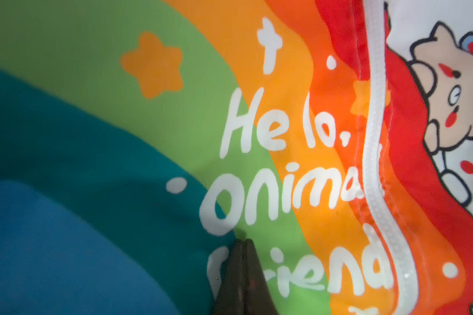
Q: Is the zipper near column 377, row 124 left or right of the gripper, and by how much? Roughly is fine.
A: Right by 77 mm.
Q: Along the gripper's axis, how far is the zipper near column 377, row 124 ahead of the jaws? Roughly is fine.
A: 40 mm.
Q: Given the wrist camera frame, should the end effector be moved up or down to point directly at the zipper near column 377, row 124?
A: Up.
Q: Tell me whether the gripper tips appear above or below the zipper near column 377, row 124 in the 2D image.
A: Below.
